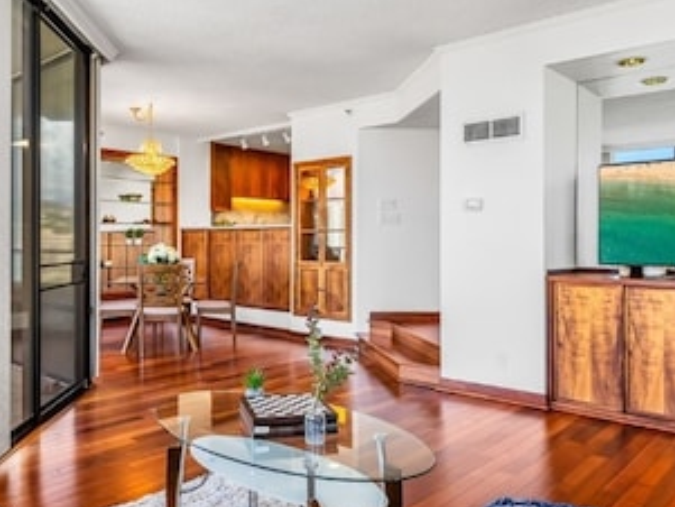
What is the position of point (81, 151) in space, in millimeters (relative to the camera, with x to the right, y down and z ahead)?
(-1897, -753, 4368)

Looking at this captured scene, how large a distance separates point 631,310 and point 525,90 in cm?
161

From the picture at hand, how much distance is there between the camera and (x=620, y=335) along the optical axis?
13.2 ft

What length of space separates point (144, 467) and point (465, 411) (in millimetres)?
2185

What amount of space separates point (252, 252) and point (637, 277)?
15.4 ft

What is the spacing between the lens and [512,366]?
14.6 ft

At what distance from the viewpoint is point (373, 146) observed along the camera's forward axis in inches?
261

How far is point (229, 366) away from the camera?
5.32 metres

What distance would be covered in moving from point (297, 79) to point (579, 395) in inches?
139

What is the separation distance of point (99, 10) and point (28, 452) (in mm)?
2731

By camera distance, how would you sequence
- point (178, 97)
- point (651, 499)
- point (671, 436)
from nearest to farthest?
point (651, 499) → point (671, 436) → point (178, 97)

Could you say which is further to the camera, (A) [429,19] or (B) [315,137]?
(B) [315,137]

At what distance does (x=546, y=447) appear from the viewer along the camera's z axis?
11.4ft

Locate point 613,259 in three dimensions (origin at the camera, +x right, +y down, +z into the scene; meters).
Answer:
(1.82, 0.03, 4.29)

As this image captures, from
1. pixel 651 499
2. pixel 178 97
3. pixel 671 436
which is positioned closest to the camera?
pixel 651 499

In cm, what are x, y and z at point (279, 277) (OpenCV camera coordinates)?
(-75, 29, 751)

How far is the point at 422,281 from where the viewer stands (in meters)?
6.78

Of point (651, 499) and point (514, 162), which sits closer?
point (651, 499)

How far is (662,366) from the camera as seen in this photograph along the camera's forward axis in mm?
3889

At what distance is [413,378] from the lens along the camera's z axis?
4955 millimetres

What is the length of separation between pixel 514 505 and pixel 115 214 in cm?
738

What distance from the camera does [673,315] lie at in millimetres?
3854

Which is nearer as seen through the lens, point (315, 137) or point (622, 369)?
point (622, 369)
